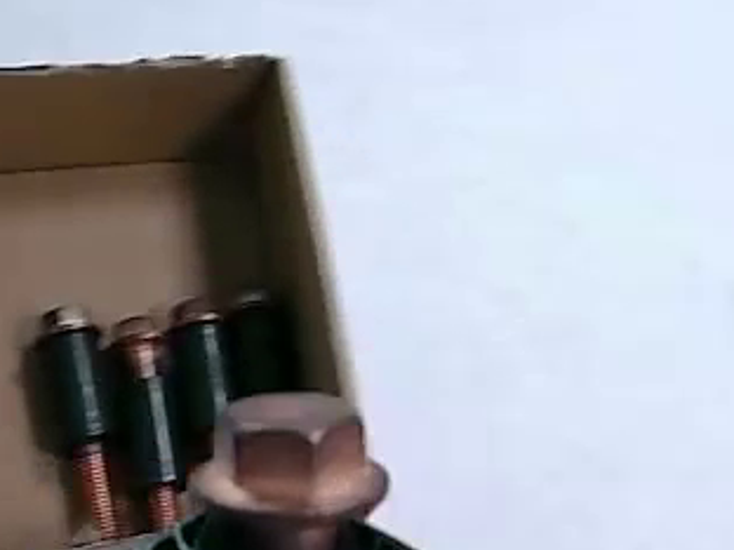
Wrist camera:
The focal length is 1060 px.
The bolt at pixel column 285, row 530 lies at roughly 12cm from the camera.
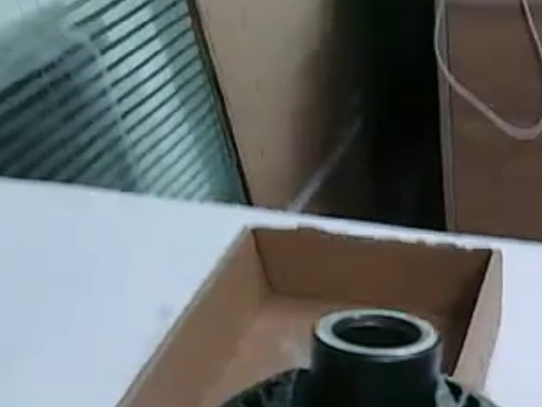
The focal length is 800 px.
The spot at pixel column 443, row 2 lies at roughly 122cm from the camera.
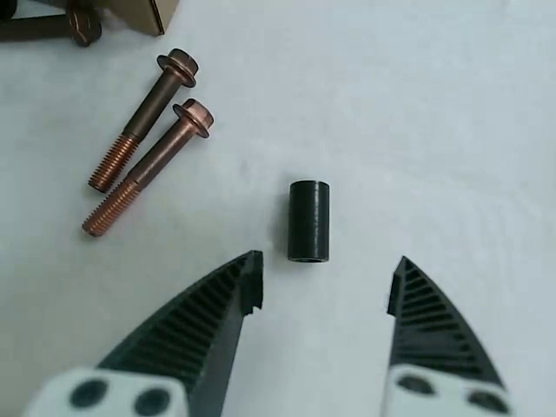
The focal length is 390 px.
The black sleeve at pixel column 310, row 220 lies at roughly 16cm from the camera.
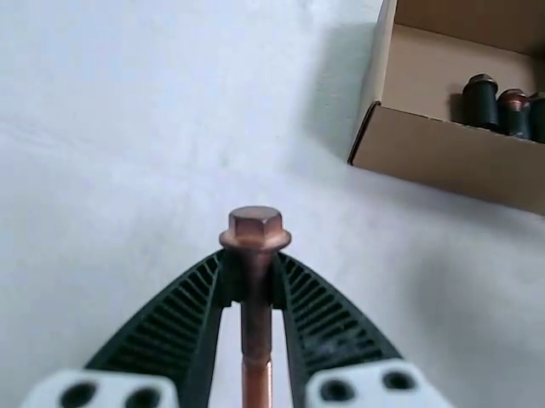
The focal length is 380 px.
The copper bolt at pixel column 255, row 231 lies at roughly 12cm from the camera.
